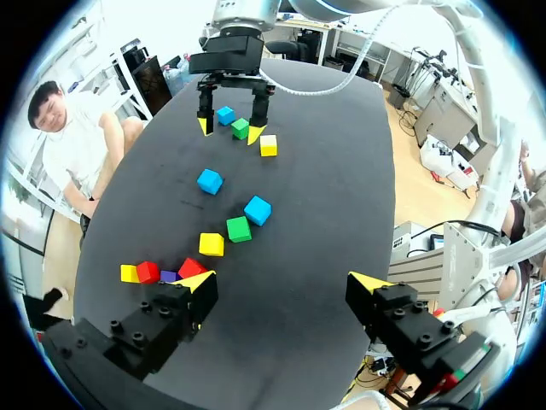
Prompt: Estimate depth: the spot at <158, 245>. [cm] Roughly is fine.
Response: 27

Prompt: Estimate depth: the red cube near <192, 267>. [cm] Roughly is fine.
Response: 23

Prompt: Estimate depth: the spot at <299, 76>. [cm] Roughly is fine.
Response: 48

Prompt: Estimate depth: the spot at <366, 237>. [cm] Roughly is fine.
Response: 29

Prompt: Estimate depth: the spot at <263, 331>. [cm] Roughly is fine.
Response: 22

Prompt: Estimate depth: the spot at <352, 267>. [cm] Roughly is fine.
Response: 27

